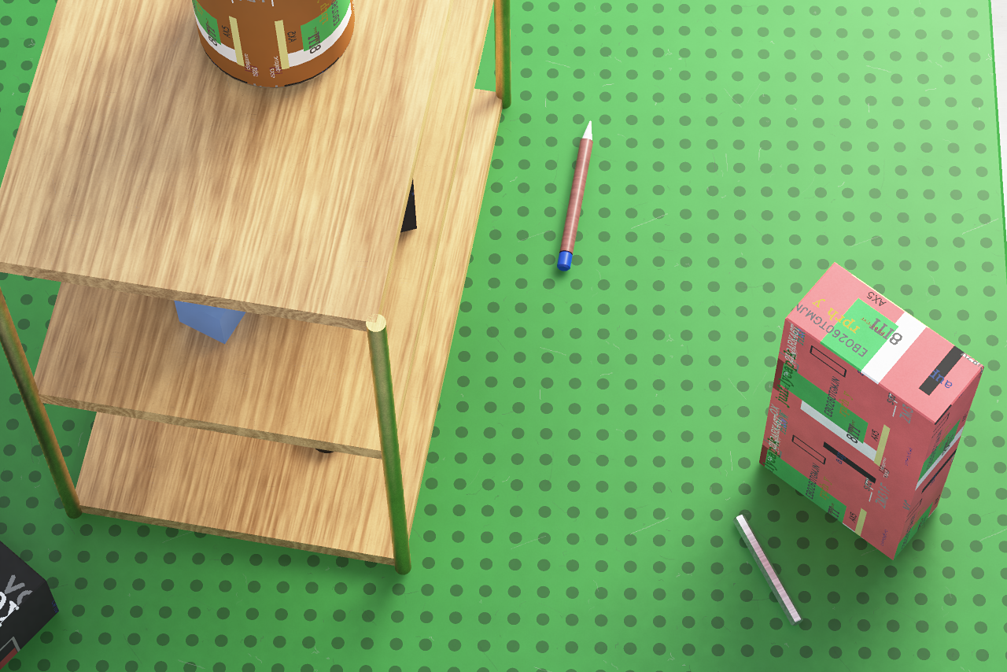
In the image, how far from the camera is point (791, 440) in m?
1.47

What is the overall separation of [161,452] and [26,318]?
0.12 metres

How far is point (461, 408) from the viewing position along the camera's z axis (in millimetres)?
1543

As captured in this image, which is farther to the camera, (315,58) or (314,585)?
(314,585)

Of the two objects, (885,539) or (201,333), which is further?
(885,539)

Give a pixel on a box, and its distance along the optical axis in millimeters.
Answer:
[866,410], 1382 millimeters

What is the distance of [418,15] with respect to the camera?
4.300ft

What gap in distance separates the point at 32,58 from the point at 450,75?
0.31m

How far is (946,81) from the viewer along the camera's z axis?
163.5 cm

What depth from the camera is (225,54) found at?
1274 mm

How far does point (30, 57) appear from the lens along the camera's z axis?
1.65 meters

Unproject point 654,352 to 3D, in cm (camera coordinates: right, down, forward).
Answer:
(8.5, 1.0, 155.7)

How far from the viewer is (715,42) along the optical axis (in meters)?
1.65

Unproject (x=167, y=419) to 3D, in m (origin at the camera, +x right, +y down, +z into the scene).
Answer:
(-0.168, 0.042, 1.380)

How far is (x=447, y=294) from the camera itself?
1.56 m

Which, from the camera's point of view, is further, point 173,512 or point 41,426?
point 173,512

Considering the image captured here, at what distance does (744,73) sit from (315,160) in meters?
0.44

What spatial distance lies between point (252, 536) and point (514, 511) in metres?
0.14
